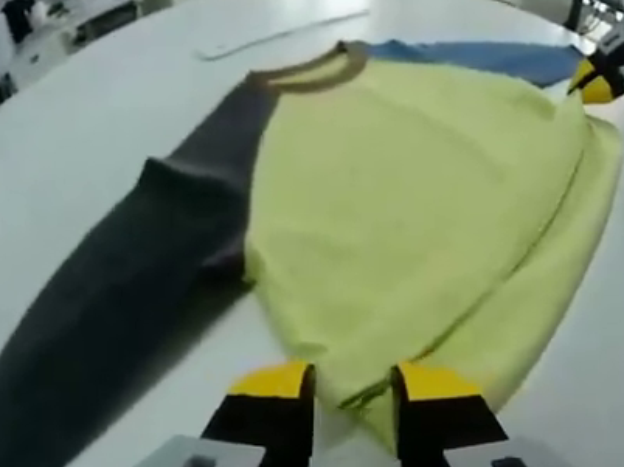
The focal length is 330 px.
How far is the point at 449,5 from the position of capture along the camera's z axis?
0.513 metres

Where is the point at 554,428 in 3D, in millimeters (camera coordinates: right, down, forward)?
(111, 95, 103)

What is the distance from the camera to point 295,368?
10.9 cm

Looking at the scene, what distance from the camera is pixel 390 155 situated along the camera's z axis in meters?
0.220

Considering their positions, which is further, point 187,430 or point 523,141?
point 523,141

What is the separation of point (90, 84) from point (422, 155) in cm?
52.4

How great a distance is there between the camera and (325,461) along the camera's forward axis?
0.115 m

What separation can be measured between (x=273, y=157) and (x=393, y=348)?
154 mm

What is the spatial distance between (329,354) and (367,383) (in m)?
0.022

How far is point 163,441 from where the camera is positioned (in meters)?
0.122

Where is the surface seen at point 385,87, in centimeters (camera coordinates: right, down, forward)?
(6.7, -13.7, 28.2)

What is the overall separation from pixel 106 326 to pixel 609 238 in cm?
33.0

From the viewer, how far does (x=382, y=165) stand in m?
0.215

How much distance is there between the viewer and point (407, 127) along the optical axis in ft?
0.786

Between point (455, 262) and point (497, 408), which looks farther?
point (455, 262)

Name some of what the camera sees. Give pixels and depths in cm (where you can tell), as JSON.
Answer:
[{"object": "white table", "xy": [42, 157]}, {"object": "garment", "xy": [415, 204], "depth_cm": 19.2}]

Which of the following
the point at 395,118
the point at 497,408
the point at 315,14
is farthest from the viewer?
the point at 315,14

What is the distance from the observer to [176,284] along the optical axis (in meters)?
0.171
